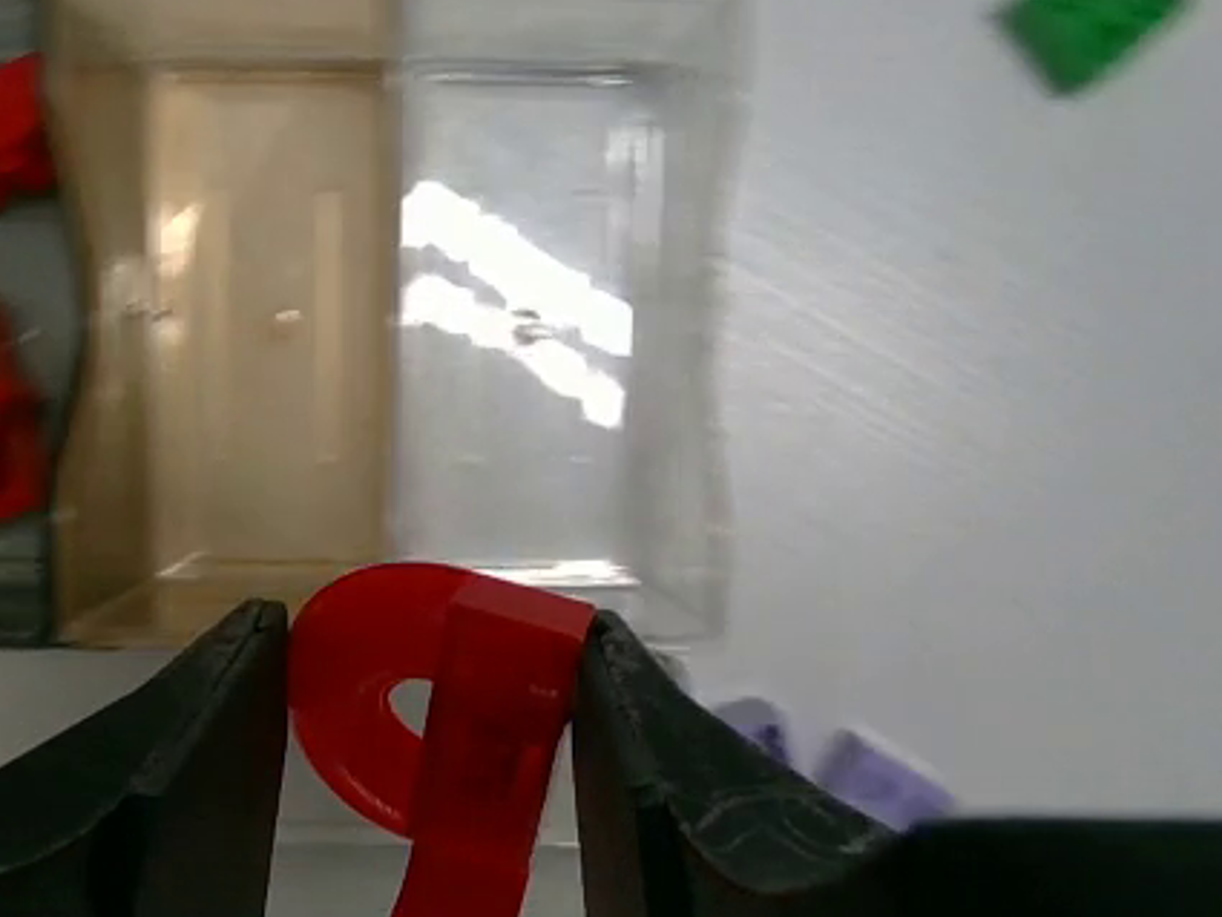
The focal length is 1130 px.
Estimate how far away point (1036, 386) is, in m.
0.327
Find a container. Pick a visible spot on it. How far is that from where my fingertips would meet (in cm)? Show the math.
Where the fingertips would meet: at (432, 632), depth ≈ 14.9 cm
Container: at (567, 79), depth ≈ 31.9 cm
Ahead = object depth − fingertip depth = 31.9 − 14.9 = 17.0 cm
Right of the fingertips ≈ 3.2 cm
Down from the fingertips ≈ -13.8 cm
Distance = √(ahead² + right² + down²) = √(17.0² + 3.2² + (-13.8)²) = 22.1 cm
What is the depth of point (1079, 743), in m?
0.337
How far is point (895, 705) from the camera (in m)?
0.336
